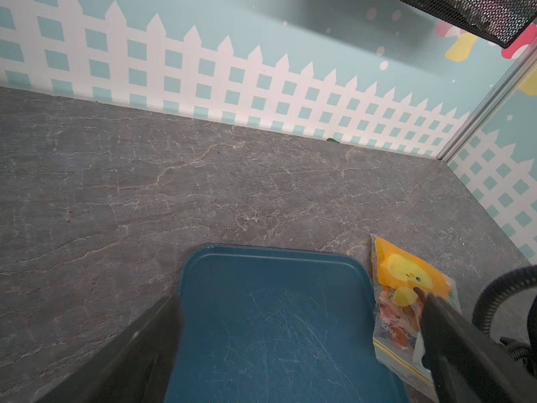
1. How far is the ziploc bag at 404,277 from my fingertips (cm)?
37.1 cm
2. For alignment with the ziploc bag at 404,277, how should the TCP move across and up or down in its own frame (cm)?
16.6 cm to the right / 24.3 cm down
